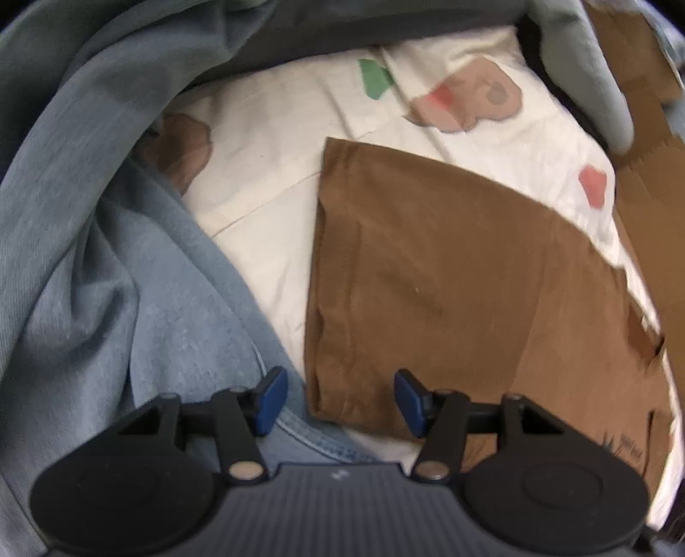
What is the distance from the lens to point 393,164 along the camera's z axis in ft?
0.658

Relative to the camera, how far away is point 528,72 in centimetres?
25.7

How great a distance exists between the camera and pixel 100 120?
85mm

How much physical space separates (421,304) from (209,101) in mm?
208

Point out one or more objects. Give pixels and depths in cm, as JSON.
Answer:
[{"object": "crumpled grey-blue garment", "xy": [107, 240], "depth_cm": 11.8}]

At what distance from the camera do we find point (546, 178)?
0.247 meters

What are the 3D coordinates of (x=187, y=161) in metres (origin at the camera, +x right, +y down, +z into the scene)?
(-0.097, -0.092, 0.174)

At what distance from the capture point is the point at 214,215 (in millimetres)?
174

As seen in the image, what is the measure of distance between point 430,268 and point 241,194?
0.125 m

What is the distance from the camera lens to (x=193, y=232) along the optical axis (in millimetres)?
155

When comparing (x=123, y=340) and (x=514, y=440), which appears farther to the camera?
(x=123, y=340)

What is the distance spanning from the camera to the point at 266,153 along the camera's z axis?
19.1 centimetres

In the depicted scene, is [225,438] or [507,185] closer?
[225,438]

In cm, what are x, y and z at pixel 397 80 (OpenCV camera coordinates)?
(5.4, -20.2, 23.2)

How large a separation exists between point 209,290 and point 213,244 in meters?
0.040

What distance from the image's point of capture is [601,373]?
0.244 meters

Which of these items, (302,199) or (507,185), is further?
(507,185)
